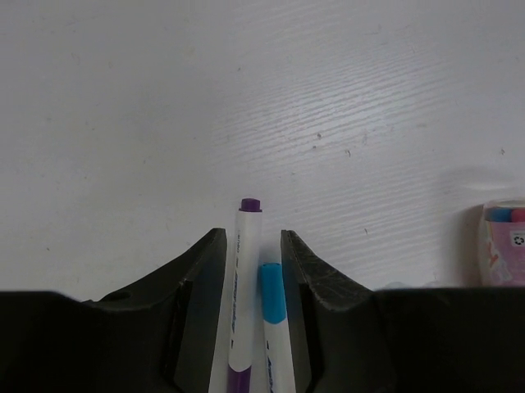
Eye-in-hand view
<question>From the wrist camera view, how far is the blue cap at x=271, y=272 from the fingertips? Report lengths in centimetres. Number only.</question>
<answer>3.4</answer>
